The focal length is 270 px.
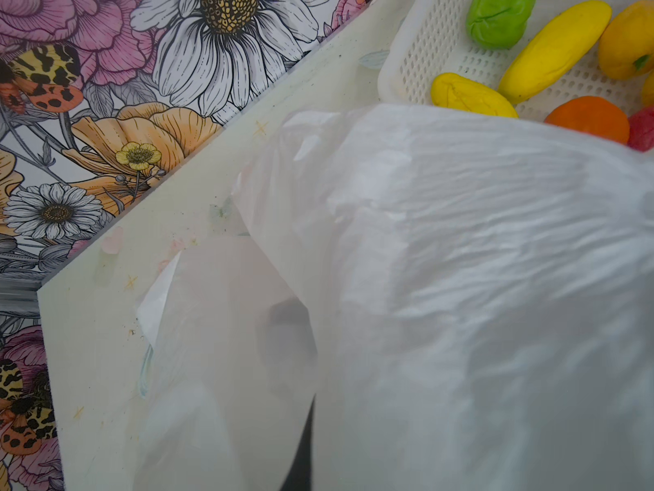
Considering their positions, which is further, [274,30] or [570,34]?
[274,30]

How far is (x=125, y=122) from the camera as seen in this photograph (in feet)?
1.43

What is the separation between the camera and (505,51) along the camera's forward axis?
0.36 meters

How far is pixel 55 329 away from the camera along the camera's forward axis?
1.677 ft

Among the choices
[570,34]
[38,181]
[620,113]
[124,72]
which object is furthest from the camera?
[38,181]

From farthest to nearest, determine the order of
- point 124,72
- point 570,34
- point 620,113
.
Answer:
point 124,72, point 570,34, point 620,113

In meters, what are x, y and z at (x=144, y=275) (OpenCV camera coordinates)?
(-0.306, 0.046, 0.476)

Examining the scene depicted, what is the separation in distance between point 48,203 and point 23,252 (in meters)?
0.12

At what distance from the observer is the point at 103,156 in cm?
45.8

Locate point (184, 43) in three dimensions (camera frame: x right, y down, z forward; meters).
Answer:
(-0.204, -0.271, 0.393)

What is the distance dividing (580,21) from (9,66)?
653 mm

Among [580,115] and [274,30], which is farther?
[274,30]

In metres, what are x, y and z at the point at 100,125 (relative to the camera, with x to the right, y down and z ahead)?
(-0.342, -0.170, 0.422)

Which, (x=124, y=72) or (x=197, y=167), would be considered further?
(x=197, y=167)

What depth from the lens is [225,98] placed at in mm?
485

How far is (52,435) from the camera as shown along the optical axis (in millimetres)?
495

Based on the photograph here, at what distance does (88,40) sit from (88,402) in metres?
0.49

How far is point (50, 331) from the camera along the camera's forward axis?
20.24 inches

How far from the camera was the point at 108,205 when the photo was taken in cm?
53.2

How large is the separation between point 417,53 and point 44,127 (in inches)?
20.04

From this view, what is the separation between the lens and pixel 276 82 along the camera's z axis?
0.50 m

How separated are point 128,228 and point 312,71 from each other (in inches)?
16.62

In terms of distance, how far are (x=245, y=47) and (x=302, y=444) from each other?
51.9 centimetres
